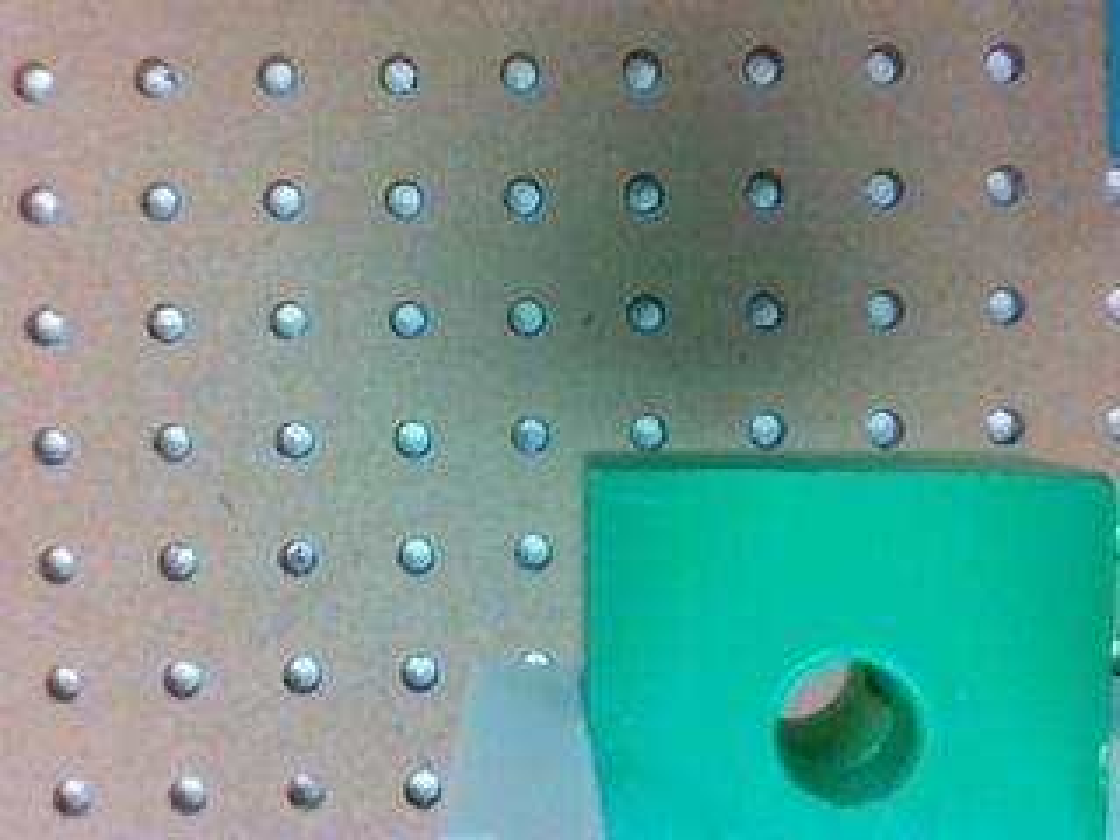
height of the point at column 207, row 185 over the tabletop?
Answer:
0mm.
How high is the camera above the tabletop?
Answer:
224mm.
